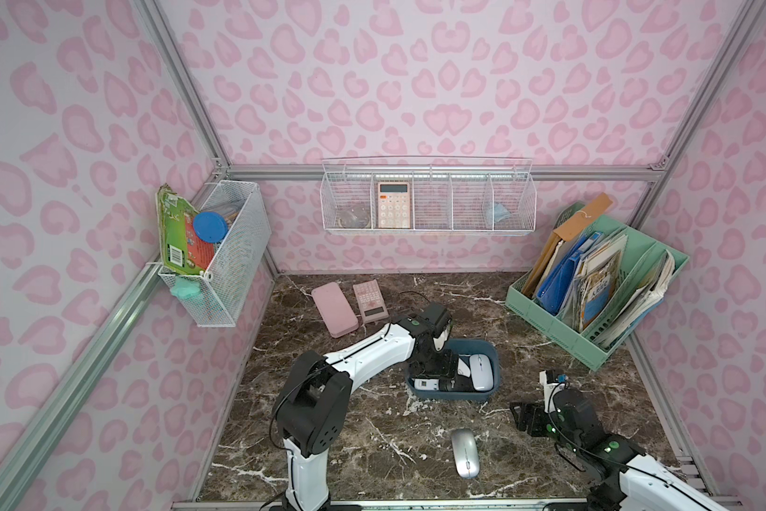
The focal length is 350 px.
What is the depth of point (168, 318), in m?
0.776
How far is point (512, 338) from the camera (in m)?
1.054
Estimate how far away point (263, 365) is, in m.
1.003
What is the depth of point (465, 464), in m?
0.806
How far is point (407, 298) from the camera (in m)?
1.159
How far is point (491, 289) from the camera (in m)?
1.183
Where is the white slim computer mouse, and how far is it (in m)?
(482, 376), 0.952 m
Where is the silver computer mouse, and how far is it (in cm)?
(464, 446), 86.6 cm
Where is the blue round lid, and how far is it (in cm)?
(212, 227), 75.9 cm
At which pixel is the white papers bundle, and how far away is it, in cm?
(650, 298), 82.3 cm
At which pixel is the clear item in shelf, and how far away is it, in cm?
(352, 218), 94.9 cm
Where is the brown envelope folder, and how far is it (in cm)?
(569, 229), 85.7 cm
